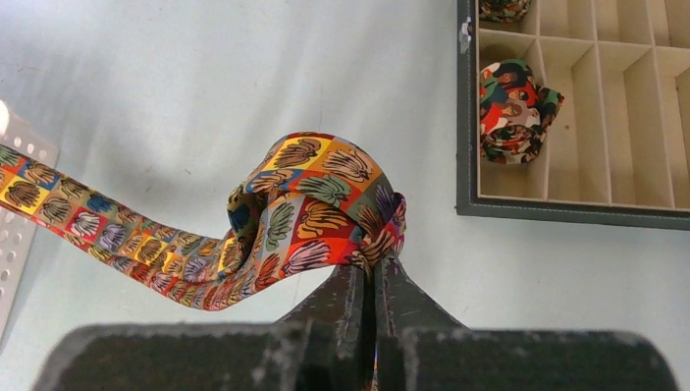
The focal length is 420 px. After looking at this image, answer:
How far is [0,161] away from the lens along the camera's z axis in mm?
309

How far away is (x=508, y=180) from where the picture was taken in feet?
1.30

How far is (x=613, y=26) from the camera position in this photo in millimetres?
438

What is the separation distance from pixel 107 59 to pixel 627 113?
0.52 meters

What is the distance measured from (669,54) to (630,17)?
0.196 feet

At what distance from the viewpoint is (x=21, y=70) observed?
0.42 meters

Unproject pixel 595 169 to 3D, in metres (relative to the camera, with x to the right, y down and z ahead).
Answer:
(0.230, -0.024, 0.372)

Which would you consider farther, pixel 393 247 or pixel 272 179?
pixel 272 179

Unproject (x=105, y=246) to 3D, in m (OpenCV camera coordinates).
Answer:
(-0.166, 0.035, 0.302)

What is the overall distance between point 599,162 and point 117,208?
0.40m

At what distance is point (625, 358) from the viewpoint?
3.1 centimetres

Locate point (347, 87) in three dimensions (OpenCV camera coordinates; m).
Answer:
(0.003, -0.107, 0.424)

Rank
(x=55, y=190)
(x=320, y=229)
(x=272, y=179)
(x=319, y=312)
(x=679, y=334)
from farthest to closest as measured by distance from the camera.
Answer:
(x=679, y=334) > (x=55, y=190) > (x=272, y=179) > (x=320, y=229) > (x=319, y=312)

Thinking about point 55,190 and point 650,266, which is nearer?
point 55,190

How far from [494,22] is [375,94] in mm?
151

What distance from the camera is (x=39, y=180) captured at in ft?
1.02

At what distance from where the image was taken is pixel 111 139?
0.41 metres

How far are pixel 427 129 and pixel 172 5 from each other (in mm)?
289

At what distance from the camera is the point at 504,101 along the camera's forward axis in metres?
0.35

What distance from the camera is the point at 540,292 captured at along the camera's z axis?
375 mm

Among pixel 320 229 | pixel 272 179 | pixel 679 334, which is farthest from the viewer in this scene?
pixel 679 334

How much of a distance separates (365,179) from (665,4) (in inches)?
19.98

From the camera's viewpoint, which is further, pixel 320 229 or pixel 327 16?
pixel 327 16
